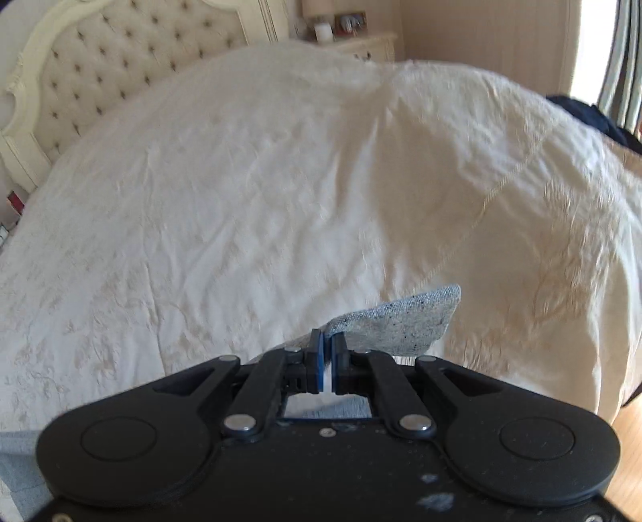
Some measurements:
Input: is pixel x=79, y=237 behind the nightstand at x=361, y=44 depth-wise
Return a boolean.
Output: false
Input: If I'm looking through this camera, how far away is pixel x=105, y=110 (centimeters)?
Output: Looks like 114.8 cm.
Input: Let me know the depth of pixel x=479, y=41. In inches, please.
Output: I'd estimate 48.6 in.
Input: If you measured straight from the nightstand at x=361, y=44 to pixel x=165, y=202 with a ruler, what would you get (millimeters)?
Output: The distance is about 1603 mm.
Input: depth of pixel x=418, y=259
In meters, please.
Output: Somewhere near 0.356 m.
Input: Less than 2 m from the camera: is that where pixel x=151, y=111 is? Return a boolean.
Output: true
